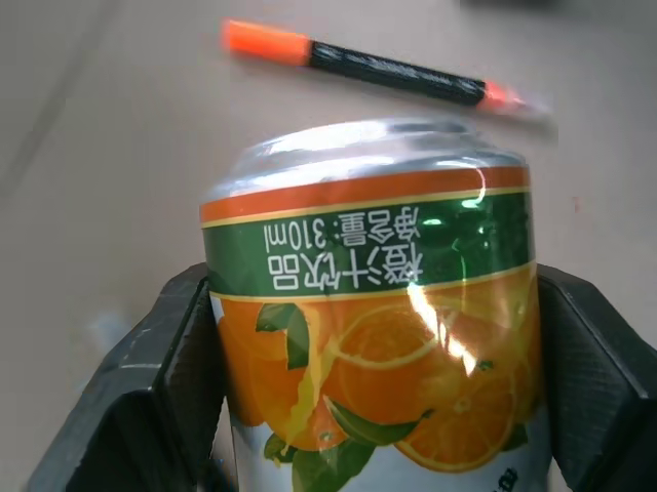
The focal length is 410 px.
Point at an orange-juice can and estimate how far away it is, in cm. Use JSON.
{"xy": [374, 309], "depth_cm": 6.0}
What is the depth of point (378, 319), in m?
0.060
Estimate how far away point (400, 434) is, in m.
0.060
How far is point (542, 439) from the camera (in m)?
0.069
